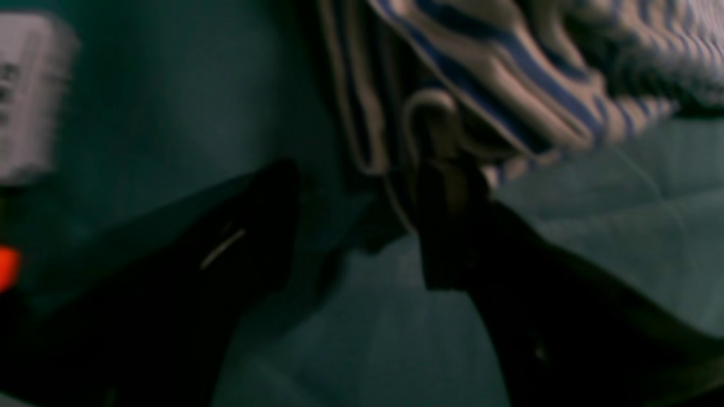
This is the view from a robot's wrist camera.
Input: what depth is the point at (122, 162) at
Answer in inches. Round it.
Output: ~4 inches
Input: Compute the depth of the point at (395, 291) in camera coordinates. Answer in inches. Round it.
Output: ~6 inches
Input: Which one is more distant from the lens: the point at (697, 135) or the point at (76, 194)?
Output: The point at (697, 135)
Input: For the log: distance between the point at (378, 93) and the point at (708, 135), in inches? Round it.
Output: ~10 inches
